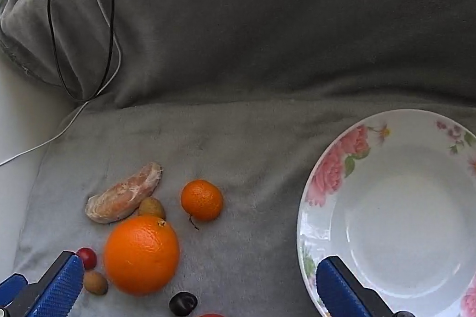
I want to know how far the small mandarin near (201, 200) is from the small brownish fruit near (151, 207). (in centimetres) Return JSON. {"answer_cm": 5.7}
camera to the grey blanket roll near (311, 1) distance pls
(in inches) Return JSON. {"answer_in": 6.9}
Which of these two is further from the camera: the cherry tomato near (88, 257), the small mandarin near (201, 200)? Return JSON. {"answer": "cherry tomato"}
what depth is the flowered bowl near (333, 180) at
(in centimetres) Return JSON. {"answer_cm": 19.3}
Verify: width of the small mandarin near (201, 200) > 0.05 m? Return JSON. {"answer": false}
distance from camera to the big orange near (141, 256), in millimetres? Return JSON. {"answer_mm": 212}
